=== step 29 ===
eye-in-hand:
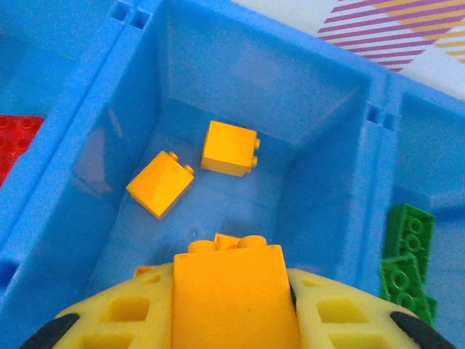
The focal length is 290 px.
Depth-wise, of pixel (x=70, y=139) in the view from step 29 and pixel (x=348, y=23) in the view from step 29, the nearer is pixel (x=70, y=139) in the view from step 29.
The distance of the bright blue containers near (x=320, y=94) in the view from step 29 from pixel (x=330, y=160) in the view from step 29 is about 4.5 cm.
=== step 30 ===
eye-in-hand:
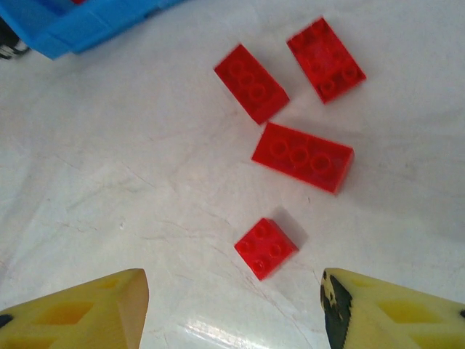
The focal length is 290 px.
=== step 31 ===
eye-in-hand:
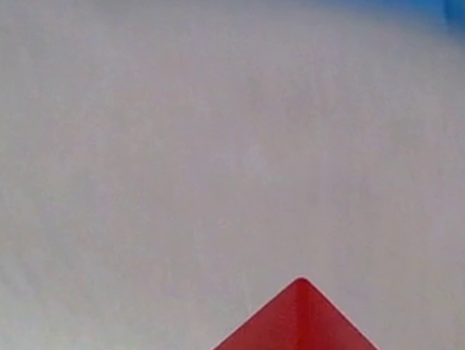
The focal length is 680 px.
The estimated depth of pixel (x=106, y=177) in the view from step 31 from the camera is 27.3 cm.
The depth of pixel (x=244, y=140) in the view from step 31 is 26.4 cm.
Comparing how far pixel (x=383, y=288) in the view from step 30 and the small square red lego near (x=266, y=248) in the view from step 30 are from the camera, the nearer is pixel (x=383, y=288) in the view from step 30.
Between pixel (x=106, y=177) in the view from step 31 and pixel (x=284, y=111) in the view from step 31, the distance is 7.5 cm.
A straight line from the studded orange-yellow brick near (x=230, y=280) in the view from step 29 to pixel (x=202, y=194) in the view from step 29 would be 17.0 cm long.
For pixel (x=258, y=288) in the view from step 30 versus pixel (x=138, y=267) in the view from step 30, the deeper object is pixel (x=138, y=267) in the view from step 30.
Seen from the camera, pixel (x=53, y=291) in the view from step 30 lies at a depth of 31.6 cm.
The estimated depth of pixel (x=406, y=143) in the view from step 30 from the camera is 18.7 cm.
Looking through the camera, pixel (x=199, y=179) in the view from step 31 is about 26.6 cm away.
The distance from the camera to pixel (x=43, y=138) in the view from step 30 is 39.2 cm.
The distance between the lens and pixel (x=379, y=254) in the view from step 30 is 18.1 cm.
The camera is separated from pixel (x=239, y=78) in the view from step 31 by 26.5 cm.
